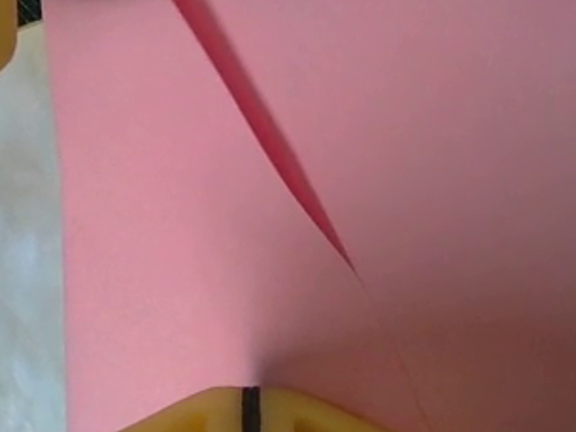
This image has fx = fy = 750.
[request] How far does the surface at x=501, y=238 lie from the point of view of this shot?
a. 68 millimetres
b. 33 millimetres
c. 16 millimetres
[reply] a. 68 millimetres
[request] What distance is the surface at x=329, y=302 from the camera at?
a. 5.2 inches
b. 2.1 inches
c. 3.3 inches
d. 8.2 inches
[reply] c. 3.3 inches
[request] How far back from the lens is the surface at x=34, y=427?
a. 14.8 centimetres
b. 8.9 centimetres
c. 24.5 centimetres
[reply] a. 14.8 centimetres
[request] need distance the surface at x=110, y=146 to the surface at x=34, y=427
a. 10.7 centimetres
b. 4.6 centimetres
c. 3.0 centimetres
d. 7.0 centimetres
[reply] d. 7.0 centimetres
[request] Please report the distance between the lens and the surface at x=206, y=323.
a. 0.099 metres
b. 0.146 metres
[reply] a. 0.099 metres
